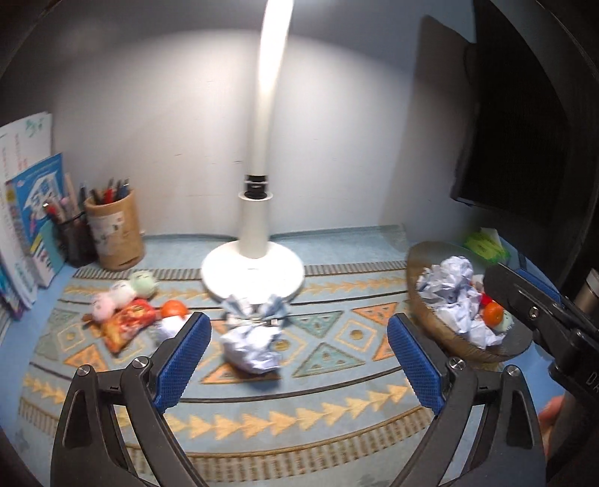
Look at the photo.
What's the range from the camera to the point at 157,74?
24.5 cm
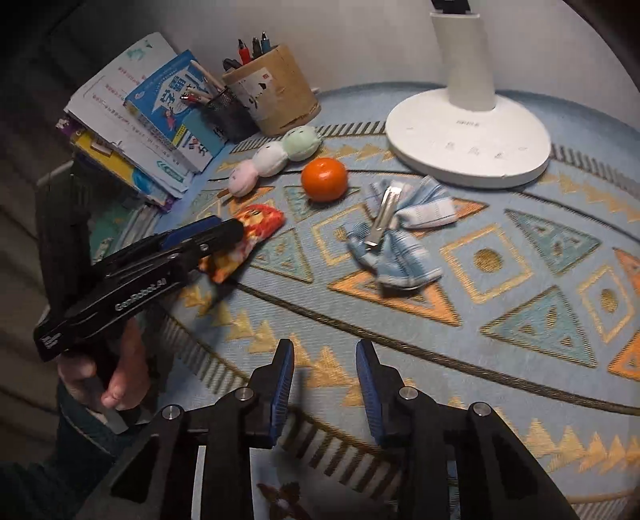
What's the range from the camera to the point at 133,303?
10.0 cm
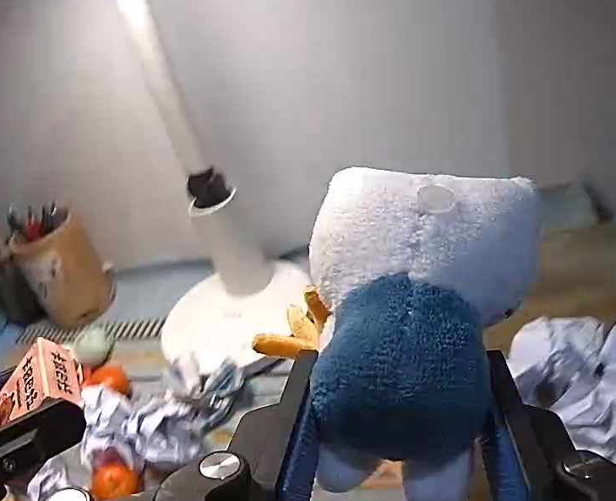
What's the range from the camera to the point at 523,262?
11.2 cm
